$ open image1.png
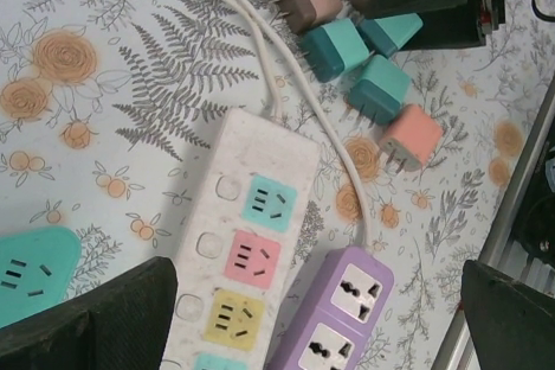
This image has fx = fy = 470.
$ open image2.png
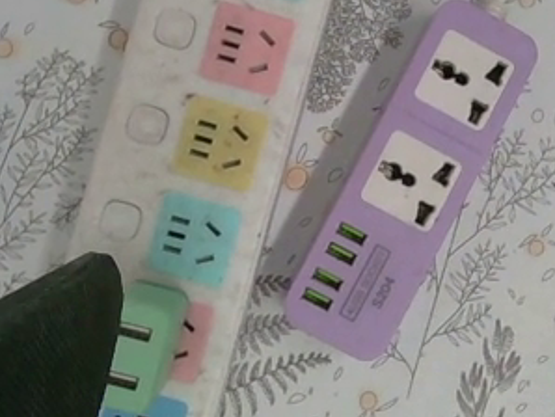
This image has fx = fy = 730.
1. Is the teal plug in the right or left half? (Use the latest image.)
left
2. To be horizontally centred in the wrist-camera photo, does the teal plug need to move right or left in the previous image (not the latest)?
left
